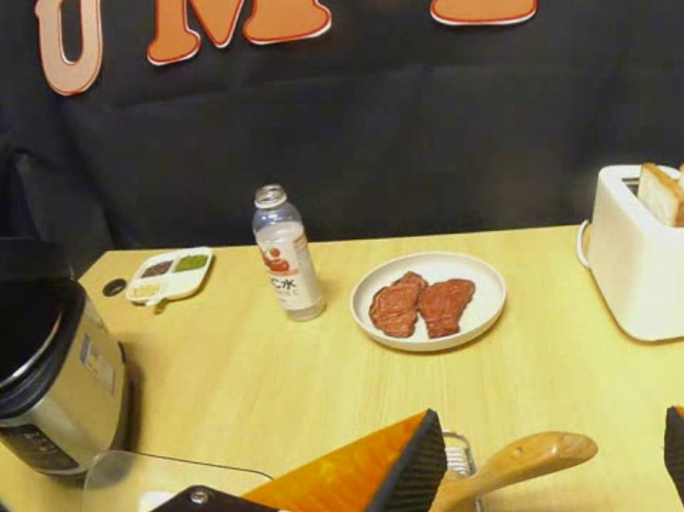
Does the camera see the point at (659, 370) at a greater distance than the point at (370, 318)?
nope
Does the camera see the point at (396, 247) at a greater distance than the point at (579, 250)?
yep
Does the camera see the point at (387, 93) at a greater distance than the point at (269, 248)?
yep
The point at (259, 275) — depth?
~77.0 centimetres
How far apart, point to point, are the point at (269, 248) and the point at (259, 275)?
~21.0 centimetres
